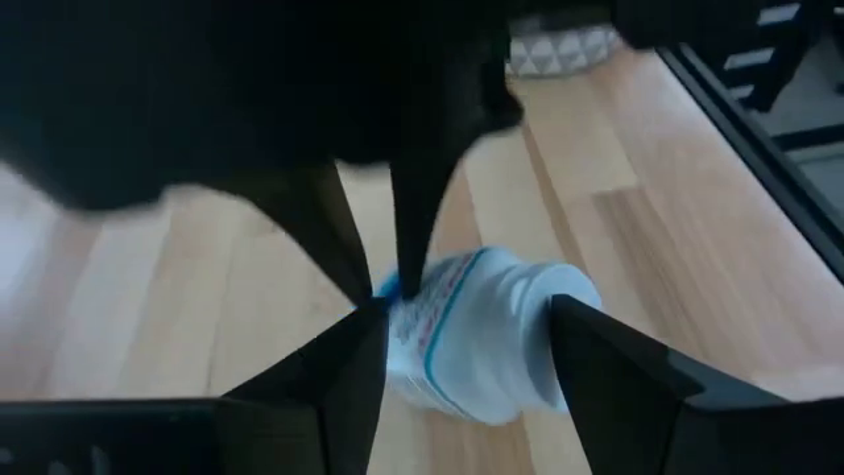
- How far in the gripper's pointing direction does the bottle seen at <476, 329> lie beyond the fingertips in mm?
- 6 mm
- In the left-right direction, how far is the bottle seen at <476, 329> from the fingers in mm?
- right by 4 mm
